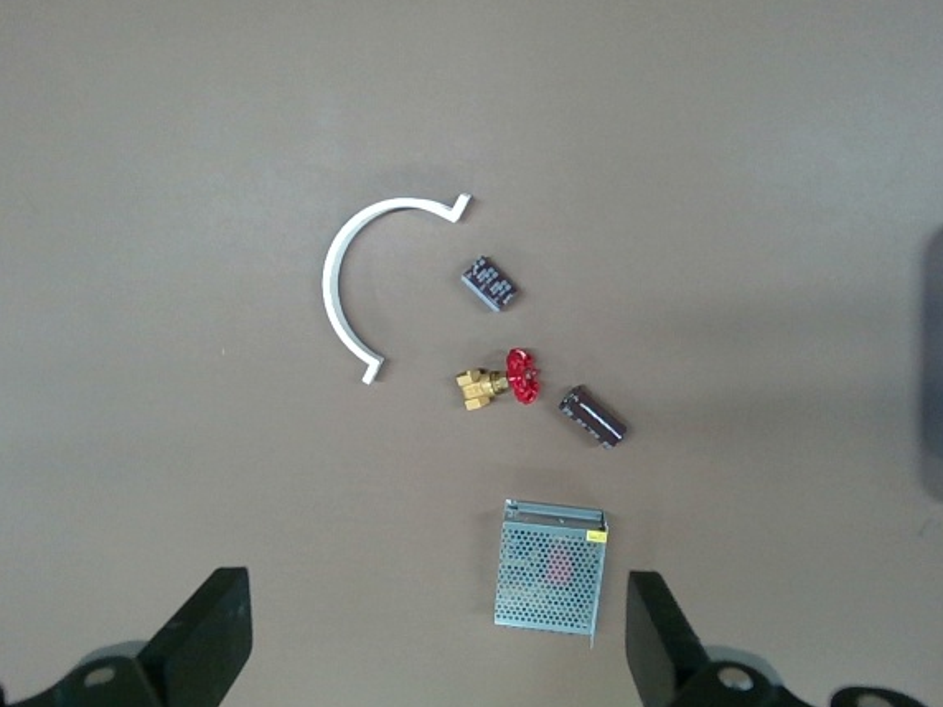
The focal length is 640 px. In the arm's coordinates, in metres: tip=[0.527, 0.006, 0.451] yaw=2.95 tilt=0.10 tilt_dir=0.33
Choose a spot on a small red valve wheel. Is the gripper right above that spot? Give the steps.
Small red valve wheel: at (523, 374)
Where the gripper would land: (508, 369)
Gap right in the picture ≈ 0.013 m
Gap up in the picture ≈ -0.005 m
Picture right, in the arm's axes = (cos(yaw), sin(yaw)) = (cos(2.95), sin(2.95)) = (-0.982, 0.190)
Picture up, in the arm's axes = (-sin(yaw), cos(yaw)) = (-0.190, -0.982)
Move = gap right × picture right + gap up × picture up = 0.013 × (-0.982, 0.190) + (-0.005) × (-0.190, -0.982) = (-0.012, 0.007) m
New position = tip + move = (0.527, 0.006) + (-0.012, 0.007) = (0.515, 0.013) m
Distance to move = √((-0.012)² + 0.007²) = 0.014 m
Lined up (within 0.02 m)? 0.014 < 0.02, so yes
